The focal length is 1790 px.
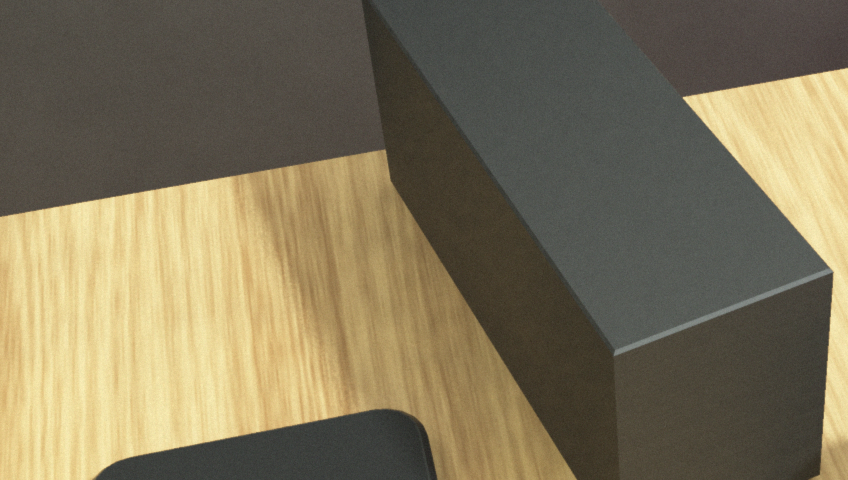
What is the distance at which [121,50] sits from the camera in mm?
637

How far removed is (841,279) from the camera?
417 mm

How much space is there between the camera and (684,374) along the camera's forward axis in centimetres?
33.7

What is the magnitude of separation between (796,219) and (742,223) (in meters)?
0.092

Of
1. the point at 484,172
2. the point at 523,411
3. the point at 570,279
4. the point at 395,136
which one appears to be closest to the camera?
the point at 570,279

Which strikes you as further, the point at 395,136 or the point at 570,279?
the point at 395,136

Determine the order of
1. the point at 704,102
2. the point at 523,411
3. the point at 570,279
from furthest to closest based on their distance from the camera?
the point at 704,102 → the point at 523,411 → the point at 570,279

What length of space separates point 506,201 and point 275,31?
0.979 ft

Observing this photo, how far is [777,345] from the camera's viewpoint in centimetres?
34.2

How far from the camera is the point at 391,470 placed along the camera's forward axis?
0.379m

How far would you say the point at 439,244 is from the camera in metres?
0.430

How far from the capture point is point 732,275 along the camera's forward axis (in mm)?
336

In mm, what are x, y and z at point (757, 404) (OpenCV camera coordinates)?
(65, 32, 352)

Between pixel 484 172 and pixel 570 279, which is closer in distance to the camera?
pixel 570 279

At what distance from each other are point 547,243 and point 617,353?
0.105ft

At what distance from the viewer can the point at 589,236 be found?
0.348 meters

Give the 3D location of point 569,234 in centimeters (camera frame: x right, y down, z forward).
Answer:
(2.8, -0.1, 34.9)

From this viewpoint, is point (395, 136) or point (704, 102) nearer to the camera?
point (395, 136)

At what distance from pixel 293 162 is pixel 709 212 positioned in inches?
13.81

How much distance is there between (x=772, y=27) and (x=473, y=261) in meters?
0.306

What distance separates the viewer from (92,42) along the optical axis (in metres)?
0.633

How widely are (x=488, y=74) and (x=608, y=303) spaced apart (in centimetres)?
7.5

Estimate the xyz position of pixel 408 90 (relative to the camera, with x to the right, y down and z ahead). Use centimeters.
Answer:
(-0.4, -3.4, 40.6)
